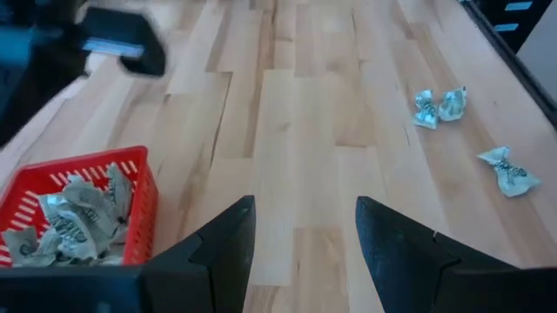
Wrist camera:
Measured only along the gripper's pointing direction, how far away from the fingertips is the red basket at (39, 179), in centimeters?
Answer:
12.8 cm
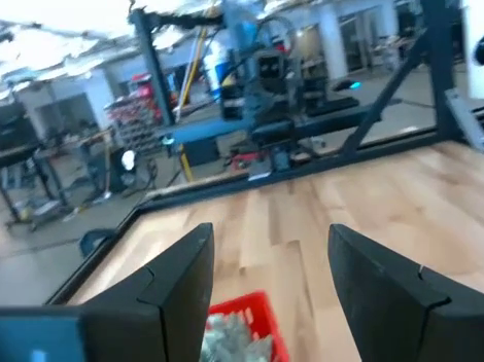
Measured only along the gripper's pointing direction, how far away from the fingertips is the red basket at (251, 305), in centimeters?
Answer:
13.3 cm
